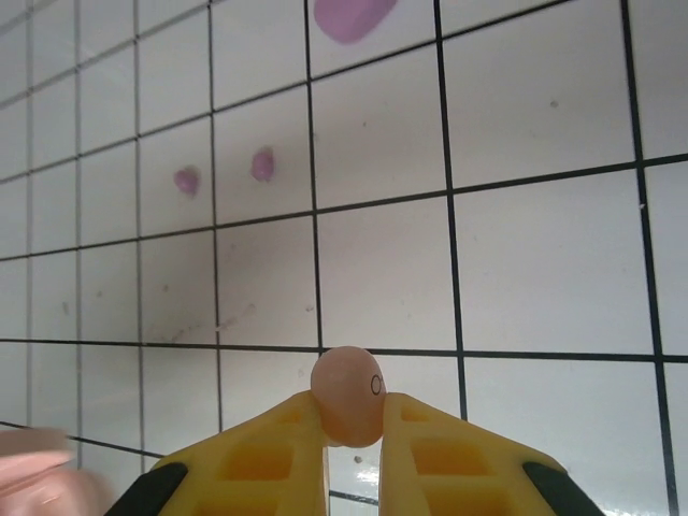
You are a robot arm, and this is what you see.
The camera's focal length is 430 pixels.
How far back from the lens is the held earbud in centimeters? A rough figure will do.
8
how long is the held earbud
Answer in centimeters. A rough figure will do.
2
